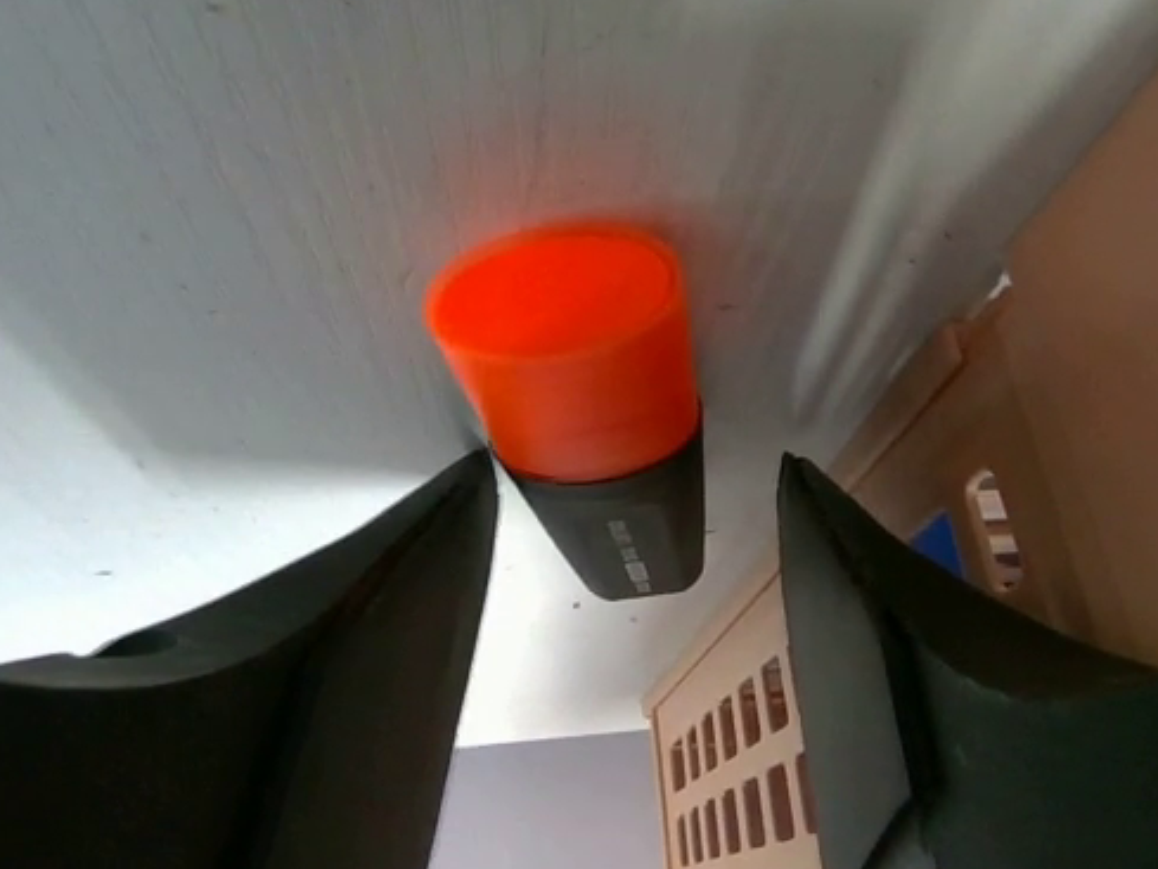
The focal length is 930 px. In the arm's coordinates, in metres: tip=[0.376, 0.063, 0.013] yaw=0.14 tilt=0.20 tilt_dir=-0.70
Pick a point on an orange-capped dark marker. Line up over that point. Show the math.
Orange-capped dark marker: pixel (569, 339)
Where the gripper would land: (629, 443)
Gap right in the picture ≈ -0.005 m
Gap up in the picture ≈ 0.054 m
Picture right, in the arm's axes = (cos(yaw), sin(yaw)) = (cos(0.14), sin(0.14)) = (0.990, 0.140)
Picture up, in the arm's axes = (-sin(yaw), cos(yaw)) = (-0.140, 0.990)
Move = gap right * picture right + gap up * picture up = -0.005 * (0.990, 0.140) + 0.054 * (-0.140, 0.990) = (-0.013, 0.053) m
New position = tip + move = (0.376, 0.063) + (-0.013, 0.053) = (0.363, 0.116) m
Distance to move = sqrt((-0.013)^2 + 0.053^2) = 0.055 m
Lined up already (within 0.02 m)? 0.055 >= 0.02, so no
